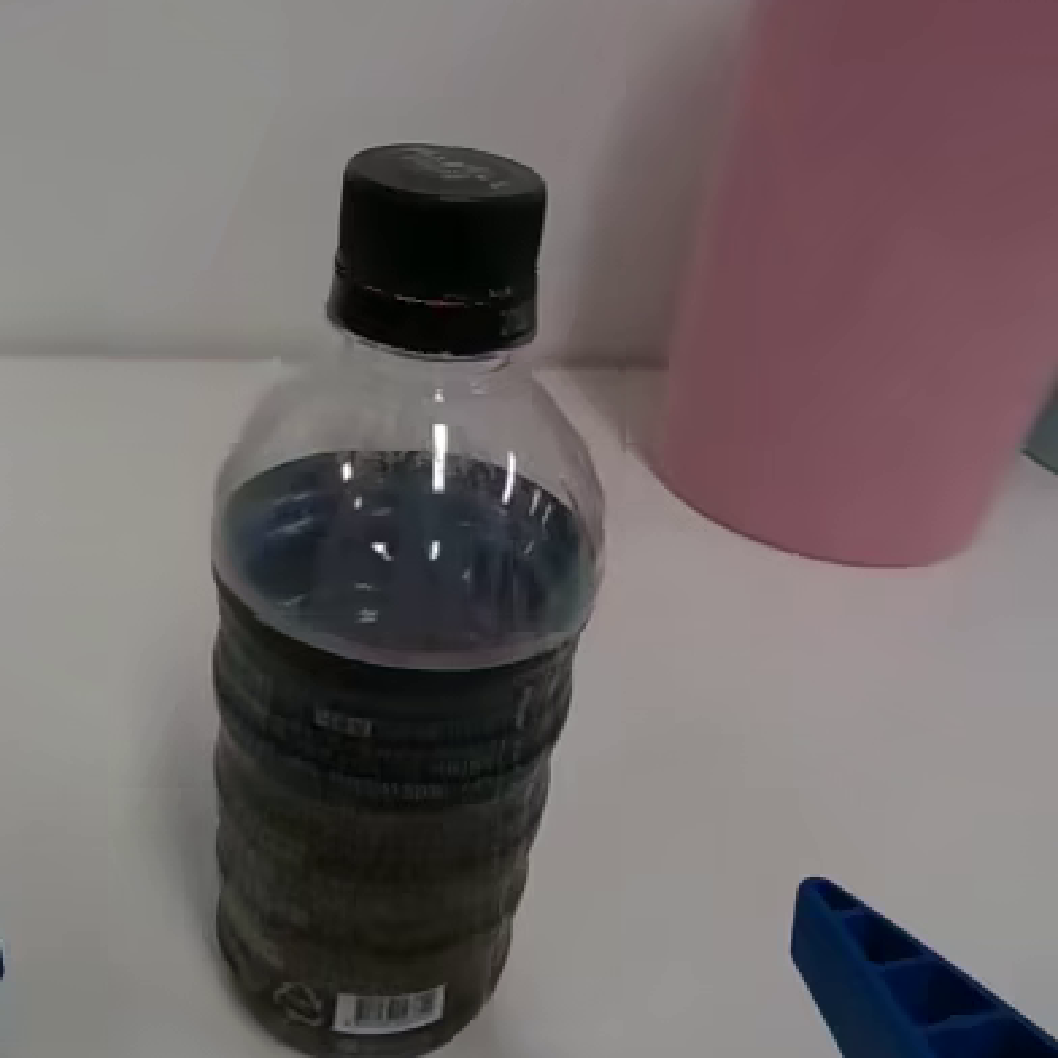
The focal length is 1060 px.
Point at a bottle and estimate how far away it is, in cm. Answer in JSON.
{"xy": [408, 570], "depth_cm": 15.9}
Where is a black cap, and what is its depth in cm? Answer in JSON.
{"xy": [449, 252], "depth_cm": 14.2}
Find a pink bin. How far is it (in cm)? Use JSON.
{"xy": [870, 300], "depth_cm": 37.1}
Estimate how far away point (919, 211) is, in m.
0.350
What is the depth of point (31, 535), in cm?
39.6
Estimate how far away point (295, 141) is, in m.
0.475
